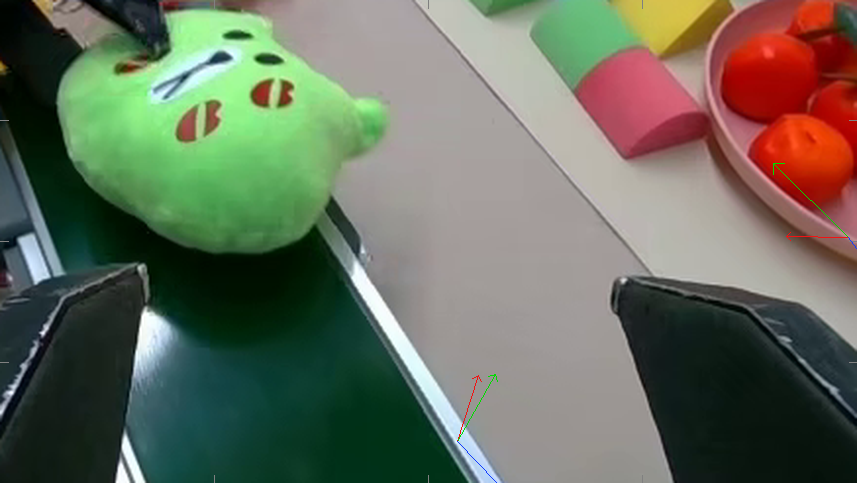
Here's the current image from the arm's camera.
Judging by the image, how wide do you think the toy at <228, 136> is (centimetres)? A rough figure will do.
Approximately 10 centimetres.
